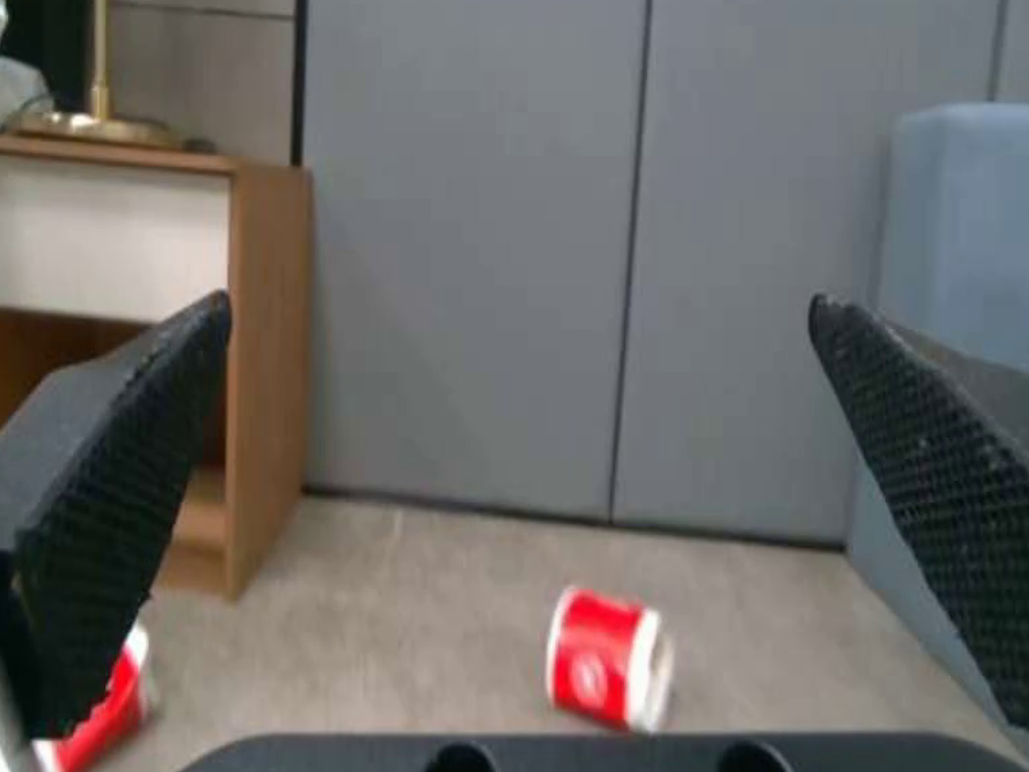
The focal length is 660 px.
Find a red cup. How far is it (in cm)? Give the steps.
Position in the image: (609, 653)
Endpoints: (548, 643), (670, 677)
Apparent size = √((670 − 548)² + (677 − 643)²) = 127 px
Real size ≈ 13.2 cm
Distance from the camera = focal length × real size ÷ apparent size = 660 × 13.2 ÷ 127 = 68.6 cm
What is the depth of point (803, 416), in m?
1.076
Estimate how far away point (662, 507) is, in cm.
111.9
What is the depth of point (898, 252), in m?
0.999
